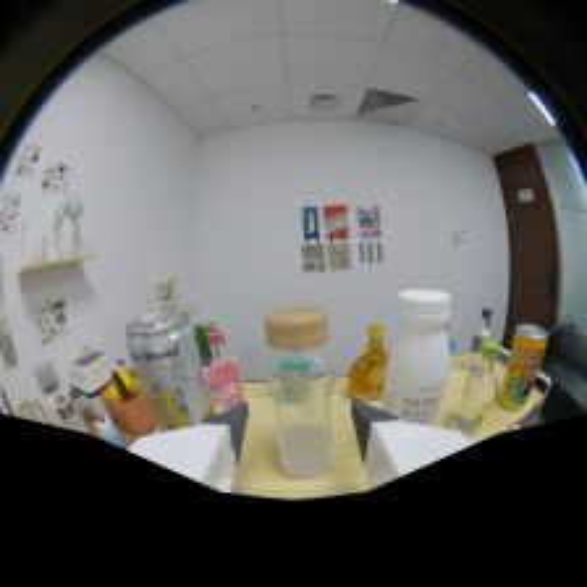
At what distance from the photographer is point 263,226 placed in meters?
1.90

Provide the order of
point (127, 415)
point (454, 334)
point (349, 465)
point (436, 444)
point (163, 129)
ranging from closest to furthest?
point (436, 444), point (349, 465), point (127, 415), point (163, 129), point (454, 334)

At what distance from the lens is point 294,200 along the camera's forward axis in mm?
1852

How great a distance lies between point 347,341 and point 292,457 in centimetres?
199.3

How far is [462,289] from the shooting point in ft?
6.27

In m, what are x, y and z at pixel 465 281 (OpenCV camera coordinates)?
(1.793, -0.141, 1.896)

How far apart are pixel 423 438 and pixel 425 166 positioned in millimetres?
2478

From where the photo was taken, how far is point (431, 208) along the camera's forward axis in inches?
70.72

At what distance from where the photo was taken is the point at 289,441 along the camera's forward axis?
0.14 m

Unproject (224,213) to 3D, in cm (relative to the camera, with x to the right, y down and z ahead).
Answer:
(-62.0, -72.8, 188.9)

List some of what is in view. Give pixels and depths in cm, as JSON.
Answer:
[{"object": "pale wooden table", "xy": [344, 446], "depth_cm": 18.2}]

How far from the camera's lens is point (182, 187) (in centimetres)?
157.5

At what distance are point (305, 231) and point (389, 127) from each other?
1.46 metres

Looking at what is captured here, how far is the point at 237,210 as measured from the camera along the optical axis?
1.88 m

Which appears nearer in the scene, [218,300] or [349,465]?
[349,465]

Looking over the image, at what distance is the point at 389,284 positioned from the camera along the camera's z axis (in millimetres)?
1940

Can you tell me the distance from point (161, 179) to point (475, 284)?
3.06 m
